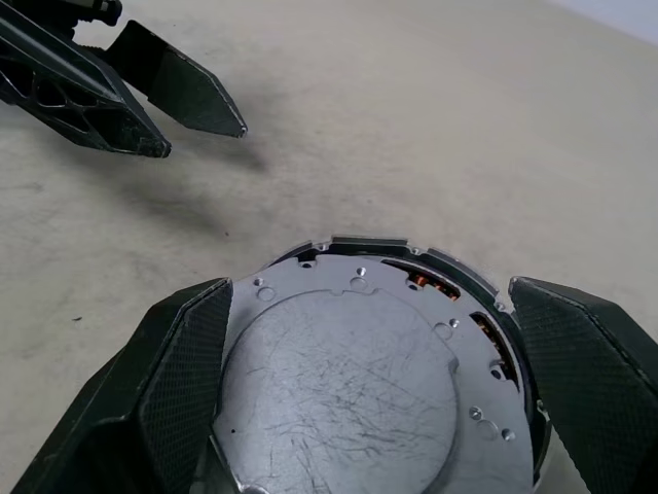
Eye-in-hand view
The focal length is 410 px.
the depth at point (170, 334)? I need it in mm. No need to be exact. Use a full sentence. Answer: The picture puts point (170, 334) at a depth of 69mm.
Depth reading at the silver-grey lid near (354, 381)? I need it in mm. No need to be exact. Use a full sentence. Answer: The distance from the camera to the silver-grey lid near (354, 381) is 89mm.
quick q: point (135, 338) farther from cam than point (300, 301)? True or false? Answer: False
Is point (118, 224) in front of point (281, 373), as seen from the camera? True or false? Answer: False
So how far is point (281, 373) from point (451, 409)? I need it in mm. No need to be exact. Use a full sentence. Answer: As the crow flies, point (281, 373) to point (451, 409) is 38mm.
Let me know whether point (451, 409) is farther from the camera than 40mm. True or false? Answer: True
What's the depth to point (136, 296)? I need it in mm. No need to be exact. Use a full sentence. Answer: Point (136, 296) sits 144mm from the camera.
